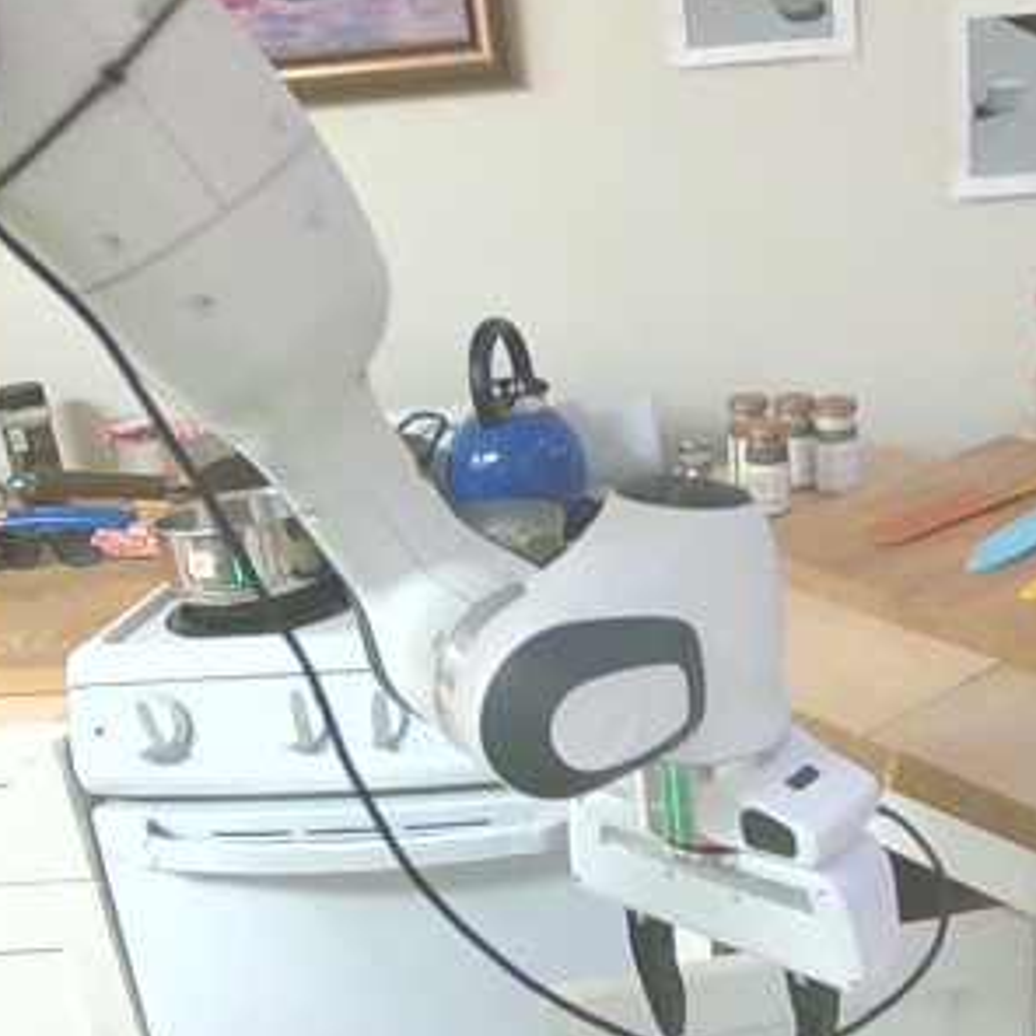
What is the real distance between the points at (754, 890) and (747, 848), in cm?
3.6
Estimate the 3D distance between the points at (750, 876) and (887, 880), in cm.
7.2
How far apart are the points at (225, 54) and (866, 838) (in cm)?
44.6
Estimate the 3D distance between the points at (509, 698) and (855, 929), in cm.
21.2
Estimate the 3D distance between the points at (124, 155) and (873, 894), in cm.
45.8
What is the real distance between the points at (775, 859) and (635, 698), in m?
0.13
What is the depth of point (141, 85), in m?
0.44
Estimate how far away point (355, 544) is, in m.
0.65
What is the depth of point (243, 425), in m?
0.52
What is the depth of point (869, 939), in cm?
67.5
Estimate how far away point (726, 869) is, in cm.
72.0
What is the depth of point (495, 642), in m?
0.60
